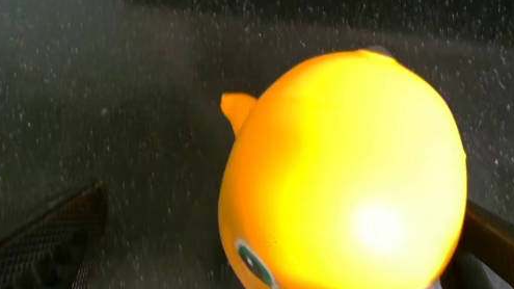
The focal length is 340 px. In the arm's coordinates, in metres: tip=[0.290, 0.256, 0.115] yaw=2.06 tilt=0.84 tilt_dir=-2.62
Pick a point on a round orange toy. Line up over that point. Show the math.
Round orange toy: at (343, 174)
Where the gripper would land: (252, 227)
Offset right in the picture ≈ 0.021 m
Offset up in the picture ≈ 0.010 m
Picture right, in the arm's axes = (cos(yaw), sin(yaw)) = (cos(2.06), sin(2.06)) = (-0.470, 0.883)
Picture up, in the arm's axes = (-sin(yaw), cos(yaw)) = (-0.883, -0.470)
Move = offset right * picture right + offset up * picture up = 0.021 * (-0.470, 0.883) + 0.010 * (-0.883, -0.470) = (-0.019, 0.014) m
New position = tip + move = (0.290, 0.256) + (-0.019, 0.014) = (0.271, 0.270) m
Length of the move = sqrt((-0.019)^2 + 0.014^2) = 0.024 m
Already lined up (within 0.02 m)? 0.024 >= 0.02, so no
